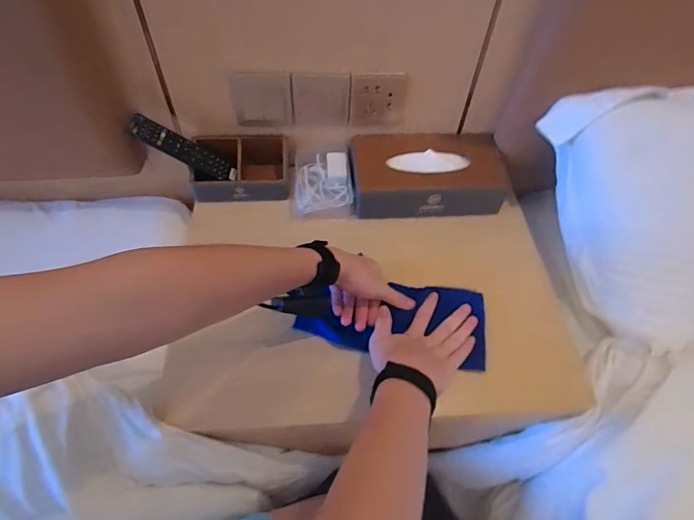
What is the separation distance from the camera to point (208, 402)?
1.708ft

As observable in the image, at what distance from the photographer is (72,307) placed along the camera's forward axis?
0.303m

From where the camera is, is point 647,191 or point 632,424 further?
point 647,191

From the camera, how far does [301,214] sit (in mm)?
677

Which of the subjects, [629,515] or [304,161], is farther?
[304,161]

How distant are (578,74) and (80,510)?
33.62 inches

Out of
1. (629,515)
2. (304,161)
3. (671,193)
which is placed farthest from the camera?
(304,161)

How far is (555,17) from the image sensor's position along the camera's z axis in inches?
22.67

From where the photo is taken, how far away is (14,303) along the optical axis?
288mm

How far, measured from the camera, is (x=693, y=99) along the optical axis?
23.67 inches

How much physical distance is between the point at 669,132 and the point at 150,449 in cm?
77.8

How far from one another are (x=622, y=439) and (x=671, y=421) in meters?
0.075

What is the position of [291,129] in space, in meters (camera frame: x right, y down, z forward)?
(-0.089, -0.211, 0.694)

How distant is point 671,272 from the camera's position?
0.594 metres

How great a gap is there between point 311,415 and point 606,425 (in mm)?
380

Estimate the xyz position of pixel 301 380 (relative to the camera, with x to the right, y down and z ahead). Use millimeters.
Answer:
(-57, 151, 538)

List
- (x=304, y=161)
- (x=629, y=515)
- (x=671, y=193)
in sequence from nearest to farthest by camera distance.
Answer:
(x=629, y=515) → (x=671, y=193) → (x=304, y=161)

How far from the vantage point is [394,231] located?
68.7 centimetres

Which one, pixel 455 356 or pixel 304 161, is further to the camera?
pixel 304 161

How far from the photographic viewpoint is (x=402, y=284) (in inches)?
24.46

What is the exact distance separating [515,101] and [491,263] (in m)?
0.263

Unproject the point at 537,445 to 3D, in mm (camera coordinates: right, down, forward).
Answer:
(261, 253, 585)

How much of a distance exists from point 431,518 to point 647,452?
2.218 feet
